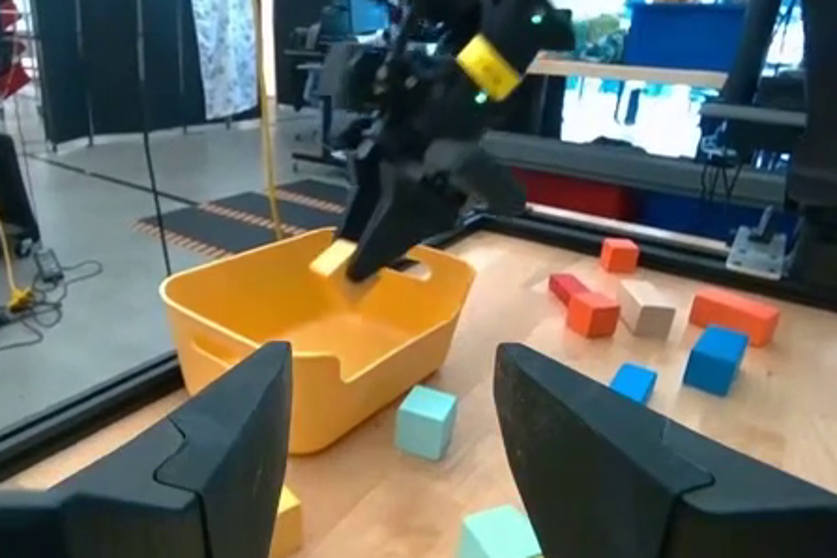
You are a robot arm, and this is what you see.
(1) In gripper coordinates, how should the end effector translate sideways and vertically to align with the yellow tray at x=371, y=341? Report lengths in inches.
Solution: 0.7 right, 6.5 down
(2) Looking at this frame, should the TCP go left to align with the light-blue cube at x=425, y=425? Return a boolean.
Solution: false
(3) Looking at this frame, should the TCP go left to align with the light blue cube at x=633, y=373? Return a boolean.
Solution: false
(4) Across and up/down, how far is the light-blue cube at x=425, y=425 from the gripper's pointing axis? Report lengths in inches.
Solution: 1.7 right, 6.0 down
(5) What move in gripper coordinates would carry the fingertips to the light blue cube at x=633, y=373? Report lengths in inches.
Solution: 8.1 right, 6.4 down, 11.6 forward
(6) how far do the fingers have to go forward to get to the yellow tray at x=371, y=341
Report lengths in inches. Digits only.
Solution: 13.8
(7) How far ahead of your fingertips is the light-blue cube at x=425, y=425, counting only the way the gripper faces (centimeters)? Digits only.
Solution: 21.2
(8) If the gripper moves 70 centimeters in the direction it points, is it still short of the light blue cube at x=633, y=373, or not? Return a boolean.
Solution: false
